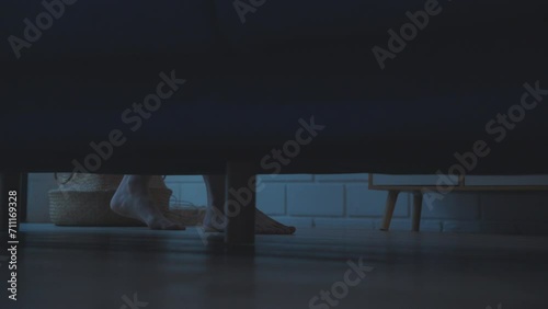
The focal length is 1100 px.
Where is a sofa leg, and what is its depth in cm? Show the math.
Pixel: (240, 204)
Edges: (240, 162), (240, 244)
Size in pixels = 244 − 162 = 82 px
Actual size ≈ 14.5 cm
Depth = focal length × actual size ÷ size in pixels = 1100 × 14.5 ÷ 82 = 194.5 cm
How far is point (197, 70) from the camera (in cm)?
173.2
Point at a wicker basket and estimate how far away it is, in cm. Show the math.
Pixel: (96, 201)
Edges: (49, 204), (171, 193)
Size in pixels = √((171 − 49)² + (204 − 193)²) = 122 px
Actual size ≈ 38.3 cm
Depth = focal length × actual size ÷ size in pixels = 1100 × 38.3 ÷ 122 = 345.3 cm
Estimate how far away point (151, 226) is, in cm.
275.3
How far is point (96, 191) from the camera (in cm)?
342.1
